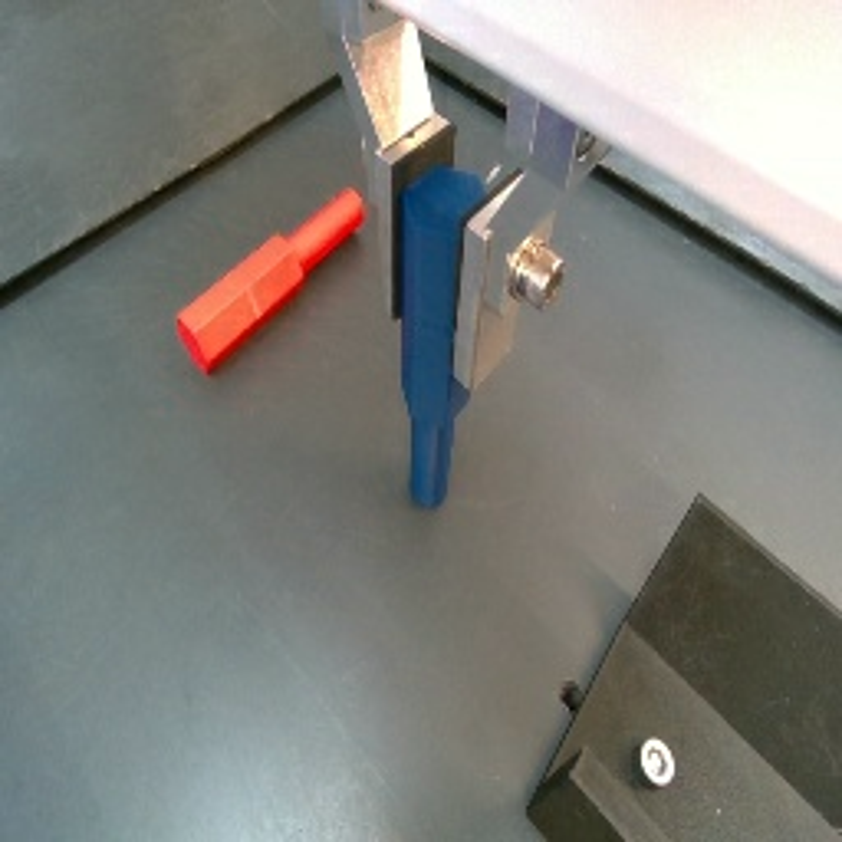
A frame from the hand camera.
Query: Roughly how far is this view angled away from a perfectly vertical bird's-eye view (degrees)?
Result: 37
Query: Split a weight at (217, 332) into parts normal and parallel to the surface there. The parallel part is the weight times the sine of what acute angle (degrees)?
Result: 64
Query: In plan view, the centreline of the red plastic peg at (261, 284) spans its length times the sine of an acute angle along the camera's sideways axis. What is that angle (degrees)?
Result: 36
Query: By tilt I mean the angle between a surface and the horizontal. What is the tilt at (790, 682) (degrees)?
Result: 51
